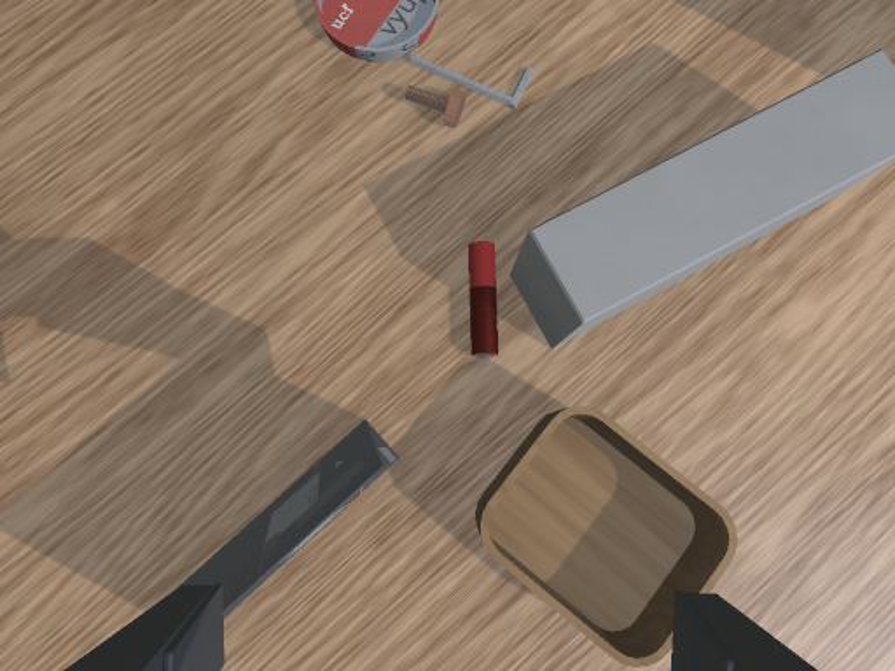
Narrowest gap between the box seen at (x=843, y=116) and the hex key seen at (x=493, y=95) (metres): 0.061
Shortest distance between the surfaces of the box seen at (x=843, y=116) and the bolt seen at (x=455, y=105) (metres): 0.064
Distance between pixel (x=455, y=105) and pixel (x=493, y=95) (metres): 0.022
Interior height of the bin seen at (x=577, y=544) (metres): 0.027
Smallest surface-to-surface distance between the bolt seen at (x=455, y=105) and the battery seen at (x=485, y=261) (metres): 0.050
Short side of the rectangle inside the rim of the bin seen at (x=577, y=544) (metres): 0.055
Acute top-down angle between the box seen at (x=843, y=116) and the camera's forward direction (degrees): 59
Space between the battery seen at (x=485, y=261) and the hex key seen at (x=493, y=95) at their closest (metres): 0.061
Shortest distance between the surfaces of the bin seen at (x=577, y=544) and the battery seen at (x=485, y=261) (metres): 0.029
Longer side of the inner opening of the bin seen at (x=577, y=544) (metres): 0.068
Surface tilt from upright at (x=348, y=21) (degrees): 90
